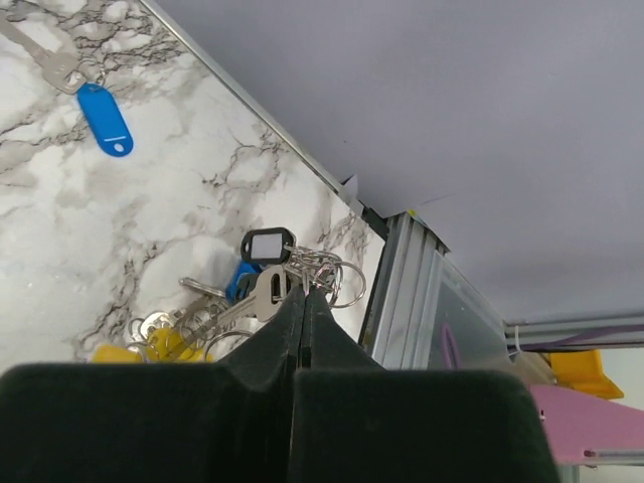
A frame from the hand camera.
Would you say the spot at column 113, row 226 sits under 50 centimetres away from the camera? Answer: yep
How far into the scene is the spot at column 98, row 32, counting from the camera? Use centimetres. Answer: 26.4 centimetres
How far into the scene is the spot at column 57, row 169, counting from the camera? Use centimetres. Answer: 23.0 centimetres
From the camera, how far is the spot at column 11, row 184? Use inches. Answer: 8.4 inches
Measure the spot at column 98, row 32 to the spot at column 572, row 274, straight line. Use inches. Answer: 21.4 inches
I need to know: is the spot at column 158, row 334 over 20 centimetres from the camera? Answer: yep
